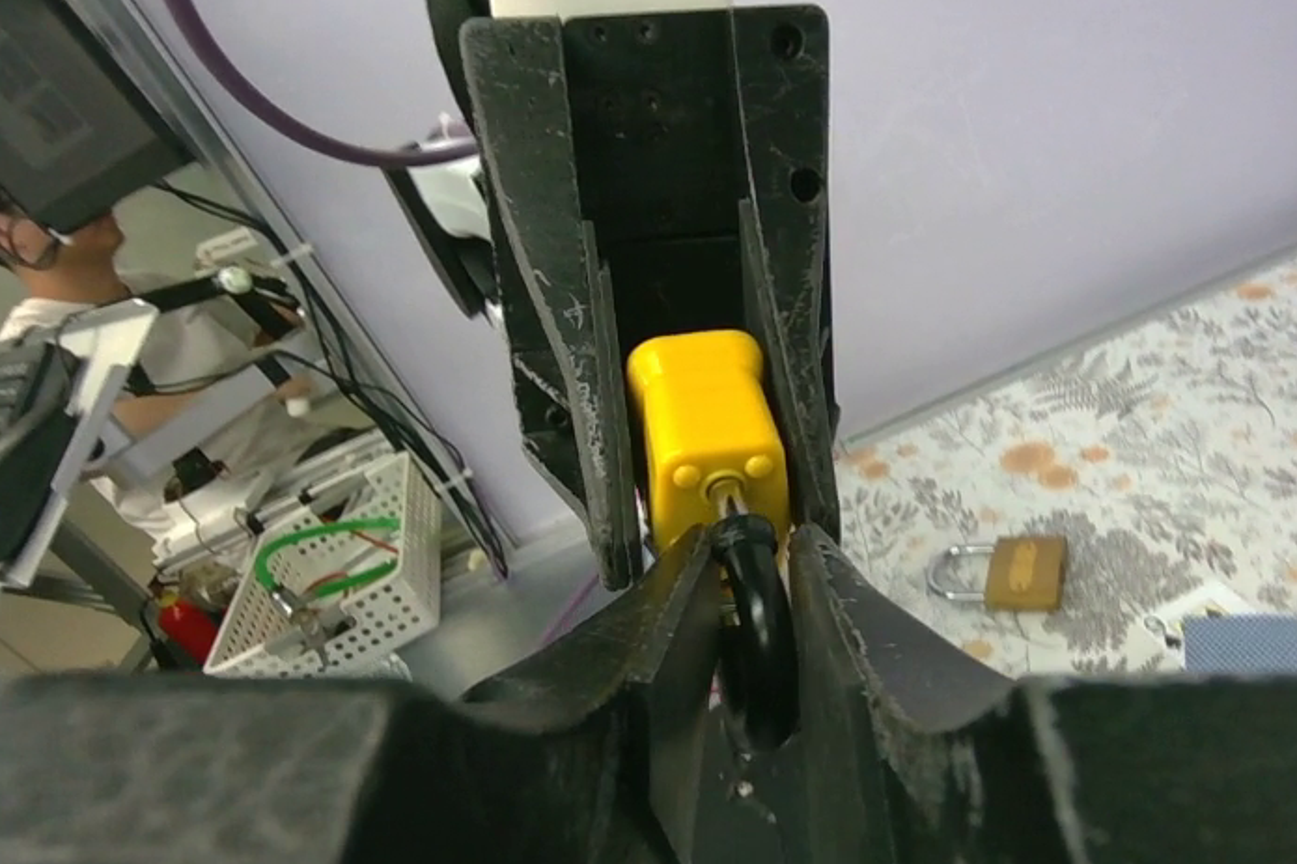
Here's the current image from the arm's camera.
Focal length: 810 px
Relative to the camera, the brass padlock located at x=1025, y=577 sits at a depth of 56.4 cm.
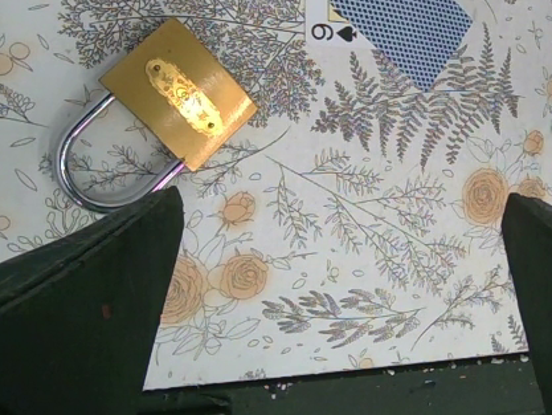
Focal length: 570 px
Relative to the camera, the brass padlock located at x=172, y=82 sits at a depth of 28.7 cm.
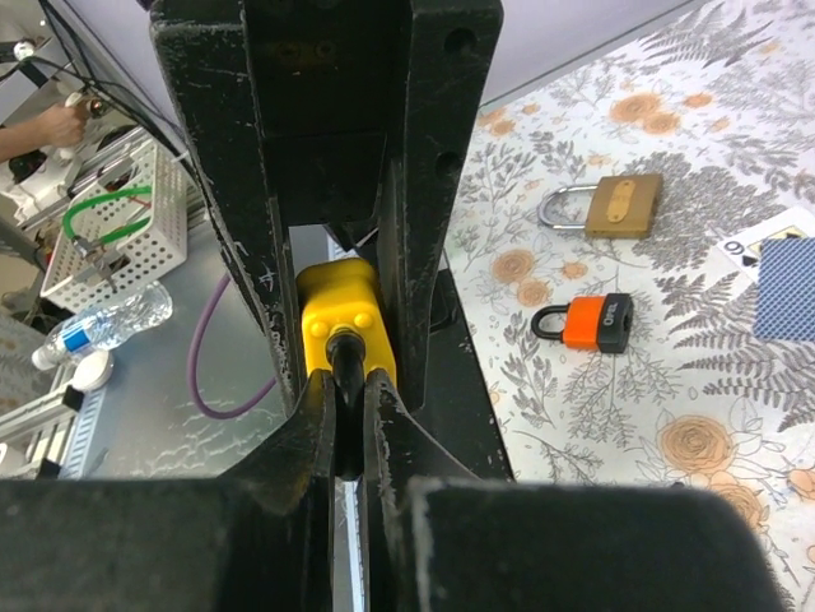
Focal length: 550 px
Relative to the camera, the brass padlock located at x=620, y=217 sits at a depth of 45.5 cm.
